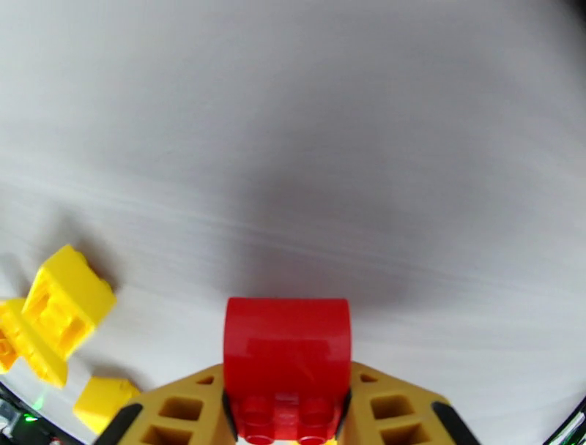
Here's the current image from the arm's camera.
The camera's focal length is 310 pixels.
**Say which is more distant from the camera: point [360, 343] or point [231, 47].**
point [360, 343]

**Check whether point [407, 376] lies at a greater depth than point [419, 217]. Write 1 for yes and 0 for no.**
1

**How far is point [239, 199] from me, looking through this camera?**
9.0 cm

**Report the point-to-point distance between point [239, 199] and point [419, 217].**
5.4 cm

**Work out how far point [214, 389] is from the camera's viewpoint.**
7.2 cm

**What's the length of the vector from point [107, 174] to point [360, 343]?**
11.0 cm

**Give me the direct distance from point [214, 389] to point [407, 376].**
8.9 cm

